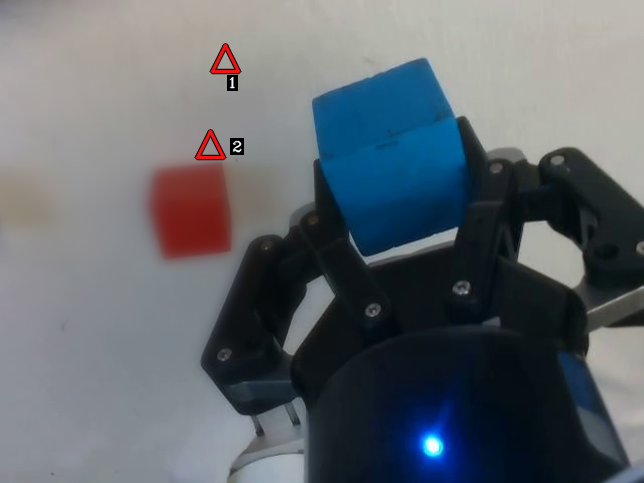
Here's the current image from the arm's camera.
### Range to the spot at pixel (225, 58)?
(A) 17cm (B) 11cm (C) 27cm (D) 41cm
D

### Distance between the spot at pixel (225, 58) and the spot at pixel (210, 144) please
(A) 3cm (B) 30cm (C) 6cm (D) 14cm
C

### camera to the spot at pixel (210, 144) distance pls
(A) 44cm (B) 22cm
A

